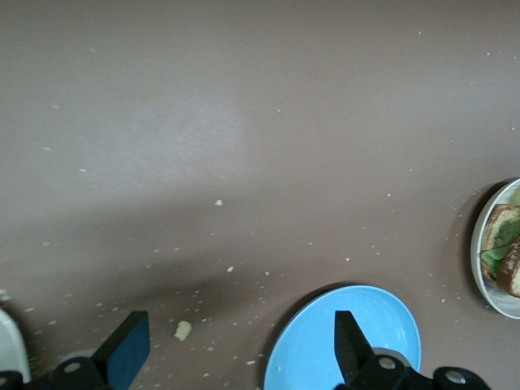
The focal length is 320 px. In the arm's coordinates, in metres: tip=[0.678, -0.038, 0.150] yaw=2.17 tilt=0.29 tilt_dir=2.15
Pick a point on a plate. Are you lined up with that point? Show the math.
Plate: at (302, 363)
Where the gripper would land: (206, 247)
Offset right in the image ≈ 0.099 m
Offset up in the image ≈ -0.142 m
Image right, in the arm's axes = (cos(yaw), sin(yaw)) = (cos(2.17), sin(2.17)) = (-0.564, 0.826)
Image up, in the arm's axes = (-sin(yaw), cos(yaw)) = (-0.826, -0.564)
Move = offset right × image right + offset up × image up = 0.099 × (-0.564, 0.826) + (-0.142) × (-0.826, -0.564) = (0.061, 0.162) m
Target = tip + move = (0.678, -0.038) + (0.061, 0.162) = (0.739, 0.124) m
Distance to move = √(0.061² + 0.162²) = 0.173 m
Lined up (within 0.02 m)? 0.173 ≥ 0.02, so no
